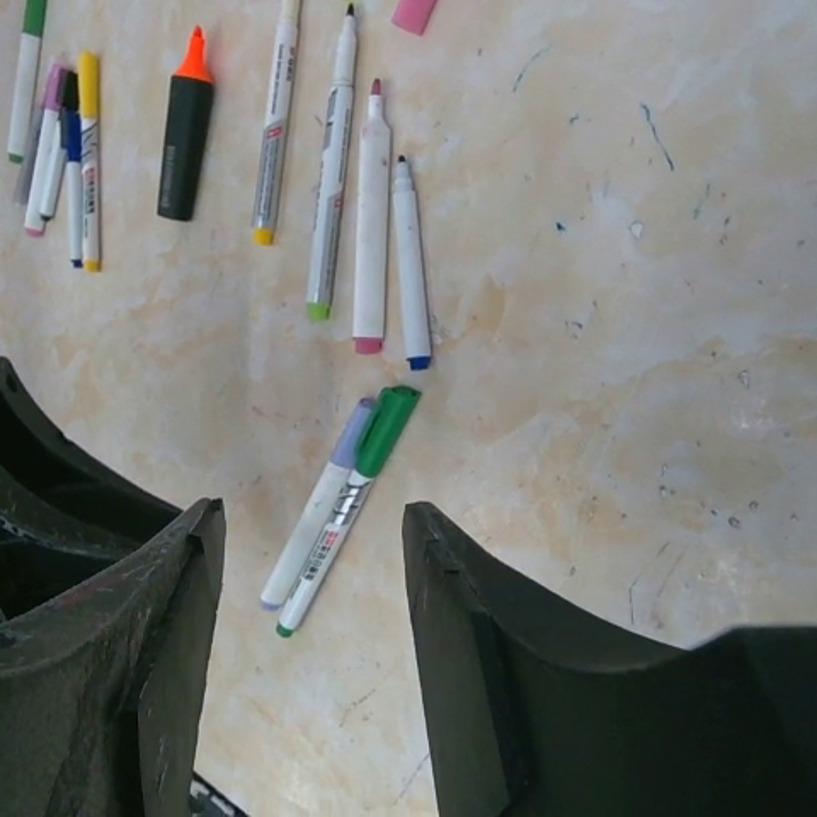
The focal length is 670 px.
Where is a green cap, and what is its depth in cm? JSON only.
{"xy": [395, 400], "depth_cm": 26.8}
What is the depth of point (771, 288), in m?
0.186
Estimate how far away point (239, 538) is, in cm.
35.6
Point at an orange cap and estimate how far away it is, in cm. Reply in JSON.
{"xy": [191, 68], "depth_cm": 34.7}
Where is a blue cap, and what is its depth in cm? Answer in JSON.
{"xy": [342, 458], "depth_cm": 28.9}
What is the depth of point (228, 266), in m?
0.353
